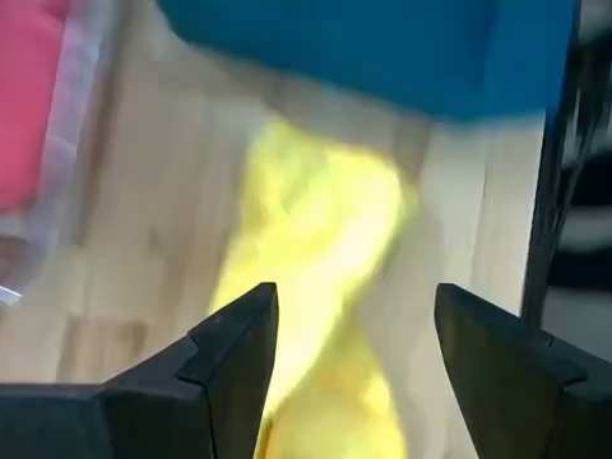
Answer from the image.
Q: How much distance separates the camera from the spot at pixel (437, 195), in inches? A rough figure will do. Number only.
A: 12
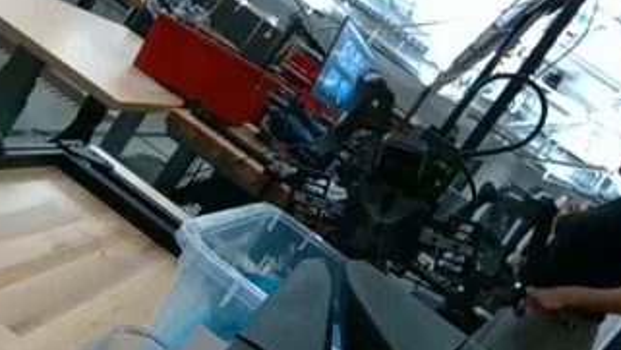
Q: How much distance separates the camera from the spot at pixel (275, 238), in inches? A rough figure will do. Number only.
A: 23
